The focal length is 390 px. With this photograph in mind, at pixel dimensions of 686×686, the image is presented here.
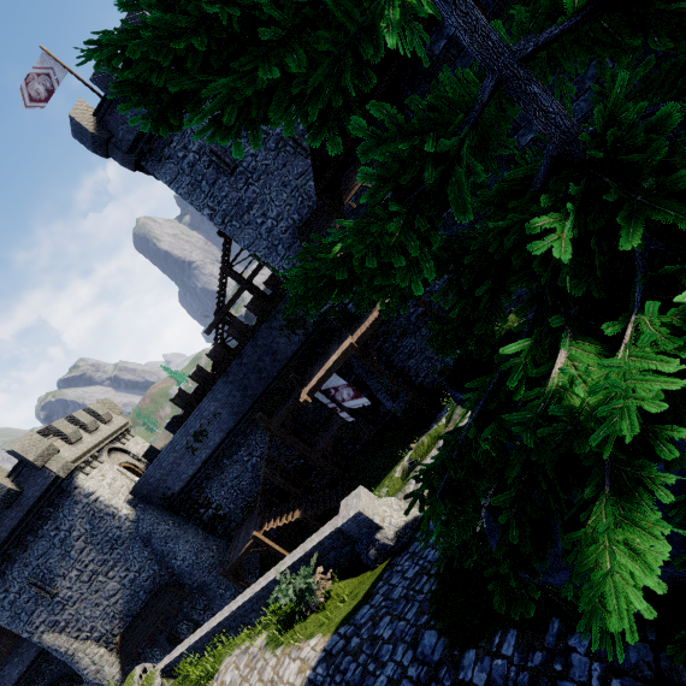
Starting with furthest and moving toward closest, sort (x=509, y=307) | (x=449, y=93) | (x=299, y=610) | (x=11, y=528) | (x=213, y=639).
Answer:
(x=11, y=528) > (x=509, y=307) > (x=213, y=639) > (x=299, y=610) > (x=449, y=93)

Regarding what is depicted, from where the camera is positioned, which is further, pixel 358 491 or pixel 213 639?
pixel 213 639

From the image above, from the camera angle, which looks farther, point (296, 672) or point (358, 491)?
point (358, 491)

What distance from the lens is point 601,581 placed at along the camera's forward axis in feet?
3.58

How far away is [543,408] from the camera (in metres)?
1.66

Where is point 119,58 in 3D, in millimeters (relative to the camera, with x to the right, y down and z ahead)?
(-863, -1097, 1502)

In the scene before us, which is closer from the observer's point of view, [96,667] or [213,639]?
[213,639]

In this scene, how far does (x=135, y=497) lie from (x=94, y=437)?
5.64 m

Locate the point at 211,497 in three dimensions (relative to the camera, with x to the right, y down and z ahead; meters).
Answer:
(-9.13, 10.73, 26.49)

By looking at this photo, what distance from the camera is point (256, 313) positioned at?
2470 cm

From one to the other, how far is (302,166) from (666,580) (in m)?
20.4

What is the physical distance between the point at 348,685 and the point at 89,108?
24610mm

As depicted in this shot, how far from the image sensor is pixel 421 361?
21553 millimetres

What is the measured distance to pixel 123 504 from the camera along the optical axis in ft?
79.6

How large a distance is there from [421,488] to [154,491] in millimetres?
28099

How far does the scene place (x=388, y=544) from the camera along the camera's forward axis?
430 inches

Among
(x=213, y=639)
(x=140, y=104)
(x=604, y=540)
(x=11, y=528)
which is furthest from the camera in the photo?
(x=11, y=528)

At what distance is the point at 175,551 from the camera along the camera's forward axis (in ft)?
79.6

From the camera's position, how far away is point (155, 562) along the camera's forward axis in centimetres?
2455

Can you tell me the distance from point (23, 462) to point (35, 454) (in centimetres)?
103

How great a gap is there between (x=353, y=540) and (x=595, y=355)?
1162cm

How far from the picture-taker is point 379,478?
20699 millimetres

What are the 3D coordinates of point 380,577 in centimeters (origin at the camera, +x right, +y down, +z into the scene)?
(99, 618, 1006)
